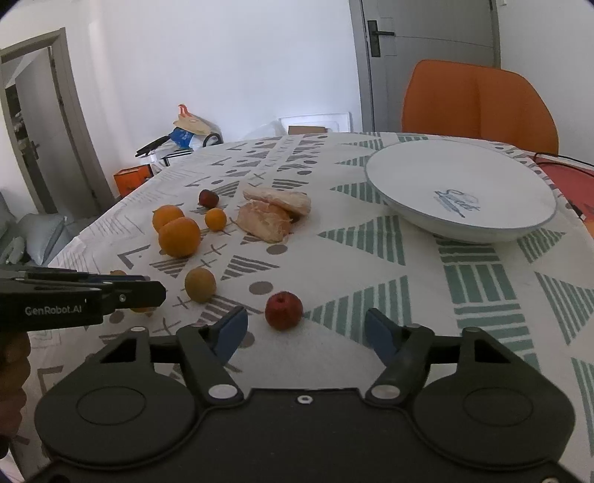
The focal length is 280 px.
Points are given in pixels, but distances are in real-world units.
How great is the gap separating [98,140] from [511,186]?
300.7cm

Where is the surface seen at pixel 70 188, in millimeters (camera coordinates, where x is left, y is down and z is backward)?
(2541, -622, -2149)

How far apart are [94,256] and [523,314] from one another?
0.45 metres

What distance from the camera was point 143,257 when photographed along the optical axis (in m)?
0.27

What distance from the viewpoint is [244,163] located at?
439 mm

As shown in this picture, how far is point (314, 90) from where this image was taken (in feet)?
5.02

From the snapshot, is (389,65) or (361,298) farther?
(389,65)

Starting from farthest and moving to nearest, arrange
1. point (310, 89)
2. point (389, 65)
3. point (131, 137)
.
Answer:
point (131, 137) > point (310, 89) > point (389, 65)

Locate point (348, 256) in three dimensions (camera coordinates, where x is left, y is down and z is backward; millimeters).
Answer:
(-35, 8, -224)

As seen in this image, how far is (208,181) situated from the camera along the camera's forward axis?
0.39 m

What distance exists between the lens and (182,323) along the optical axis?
18.9 cm

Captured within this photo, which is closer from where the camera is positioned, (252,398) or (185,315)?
(252,398)

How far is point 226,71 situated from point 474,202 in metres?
1.86

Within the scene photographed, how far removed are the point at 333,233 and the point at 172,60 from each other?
7.003ft

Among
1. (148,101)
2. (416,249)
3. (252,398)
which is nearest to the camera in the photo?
(252,398)

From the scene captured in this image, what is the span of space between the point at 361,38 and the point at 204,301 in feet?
5.46

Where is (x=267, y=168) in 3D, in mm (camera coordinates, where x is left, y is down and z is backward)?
(54, -111, -386)

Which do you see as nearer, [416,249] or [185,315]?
[185,315]

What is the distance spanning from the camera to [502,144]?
0.40 meters

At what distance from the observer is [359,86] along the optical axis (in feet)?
4.71

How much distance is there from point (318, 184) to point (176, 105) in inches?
80.02

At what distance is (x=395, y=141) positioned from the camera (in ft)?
1.43

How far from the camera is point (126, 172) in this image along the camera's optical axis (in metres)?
2.13
